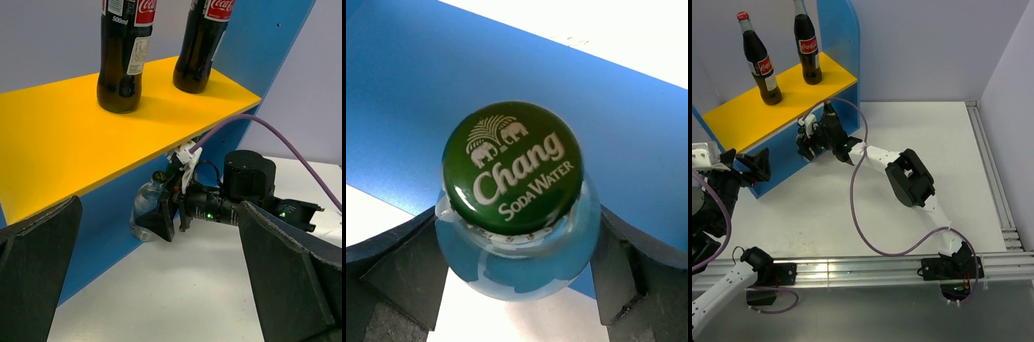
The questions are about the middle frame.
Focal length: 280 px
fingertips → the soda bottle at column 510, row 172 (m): 0.066
